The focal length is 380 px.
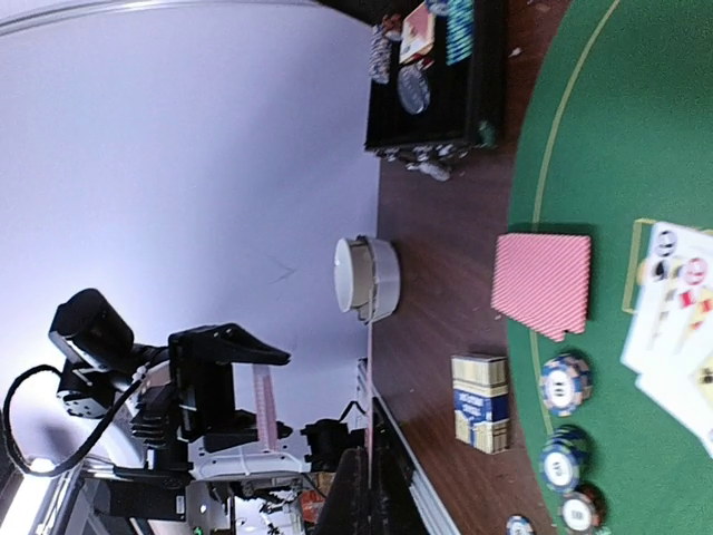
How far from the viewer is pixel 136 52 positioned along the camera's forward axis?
1.700 ft

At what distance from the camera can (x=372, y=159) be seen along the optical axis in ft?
2.255

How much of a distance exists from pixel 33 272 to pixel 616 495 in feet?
3.053

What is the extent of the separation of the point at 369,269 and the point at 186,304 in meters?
0.379

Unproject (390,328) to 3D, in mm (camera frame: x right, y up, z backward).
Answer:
(46, -104, -614)

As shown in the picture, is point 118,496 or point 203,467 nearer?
point 203,467

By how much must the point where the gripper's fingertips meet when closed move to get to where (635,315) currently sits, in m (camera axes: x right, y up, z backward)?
(0.161, 0.024, -0.091)

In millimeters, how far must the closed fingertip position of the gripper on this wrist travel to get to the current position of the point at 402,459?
516

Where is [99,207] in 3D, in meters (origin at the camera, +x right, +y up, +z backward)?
(-0.485, 0.105, -0.578)

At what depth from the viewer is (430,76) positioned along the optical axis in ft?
1.267

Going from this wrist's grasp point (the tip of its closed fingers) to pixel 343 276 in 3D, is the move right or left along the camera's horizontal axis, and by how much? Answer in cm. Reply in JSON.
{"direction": "left", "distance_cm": 3.1}

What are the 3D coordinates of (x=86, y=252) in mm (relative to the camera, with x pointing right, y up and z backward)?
(-528, 24, -592)

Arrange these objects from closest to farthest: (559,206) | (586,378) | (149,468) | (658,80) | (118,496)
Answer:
1. (658,80)
2. (586,378)
3. (559,206)
4. (149,468)
5. (118,496)

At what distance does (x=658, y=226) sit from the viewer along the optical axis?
0.541 ft

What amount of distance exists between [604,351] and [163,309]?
0.713 metres

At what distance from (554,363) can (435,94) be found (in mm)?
282

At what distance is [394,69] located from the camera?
484mm

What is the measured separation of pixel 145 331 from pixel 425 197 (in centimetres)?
59.1

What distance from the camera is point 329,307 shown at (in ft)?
2.464

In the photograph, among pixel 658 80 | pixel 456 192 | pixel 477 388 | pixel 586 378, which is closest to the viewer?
pixel 658 80

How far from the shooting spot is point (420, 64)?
395 millimetres

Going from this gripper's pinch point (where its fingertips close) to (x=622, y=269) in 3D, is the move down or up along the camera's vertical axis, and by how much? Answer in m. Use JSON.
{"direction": "up", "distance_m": 0.052}

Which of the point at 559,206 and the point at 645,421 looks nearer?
the point at 645,421

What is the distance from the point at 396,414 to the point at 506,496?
0.308 metres

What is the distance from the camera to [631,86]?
169 millimetres

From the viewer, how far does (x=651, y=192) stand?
0.168 meters
